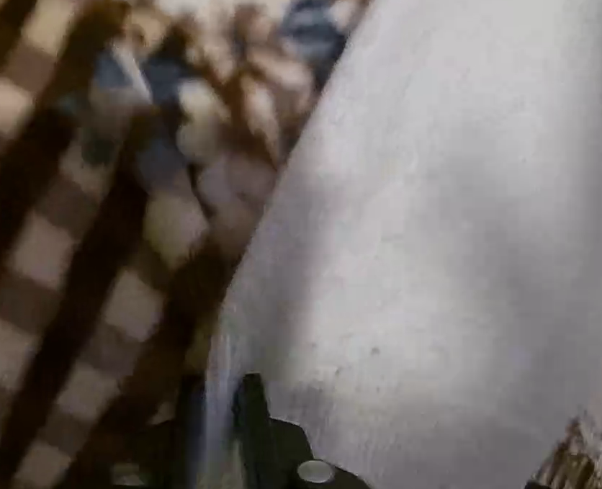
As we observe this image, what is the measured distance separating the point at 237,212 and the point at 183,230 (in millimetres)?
18

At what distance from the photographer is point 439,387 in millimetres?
165

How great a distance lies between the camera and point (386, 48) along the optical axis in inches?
6.02

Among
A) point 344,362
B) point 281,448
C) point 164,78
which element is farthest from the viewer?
point 344,362

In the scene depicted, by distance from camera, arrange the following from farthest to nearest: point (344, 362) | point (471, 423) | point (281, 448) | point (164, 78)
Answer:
point (471, 423), point (344, 362), point (164, 78), point (281, 448)

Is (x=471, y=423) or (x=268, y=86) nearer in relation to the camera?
(x=268, y=86)

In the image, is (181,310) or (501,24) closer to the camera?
(181,310)

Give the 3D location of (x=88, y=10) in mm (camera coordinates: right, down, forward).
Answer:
(-60, -73, 108)

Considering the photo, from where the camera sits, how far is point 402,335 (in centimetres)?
15.6

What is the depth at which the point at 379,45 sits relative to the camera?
0.498 feet

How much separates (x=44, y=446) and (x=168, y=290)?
2.33 inches

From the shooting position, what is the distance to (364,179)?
14.8cm

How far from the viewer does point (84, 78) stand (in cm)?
10.8

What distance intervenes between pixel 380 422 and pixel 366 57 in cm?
13.2

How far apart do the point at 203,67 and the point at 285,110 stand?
3.1 centimetres

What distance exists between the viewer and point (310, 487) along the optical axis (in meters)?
0.073

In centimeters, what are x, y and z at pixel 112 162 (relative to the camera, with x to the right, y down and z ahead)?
(-5.1, -2.4, 11.3)

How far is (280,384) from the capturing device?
13.2 centimetres

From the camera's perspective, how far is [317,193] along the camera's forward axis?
14.0 centimetres

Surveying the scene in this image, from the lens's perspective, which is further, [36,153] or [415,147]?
[415,147]

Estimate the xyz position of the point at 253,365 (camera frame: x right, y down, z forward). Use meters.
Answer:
(-0.013, 0.036, 0.126)

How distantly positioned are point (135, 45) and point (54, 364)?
0.316ft
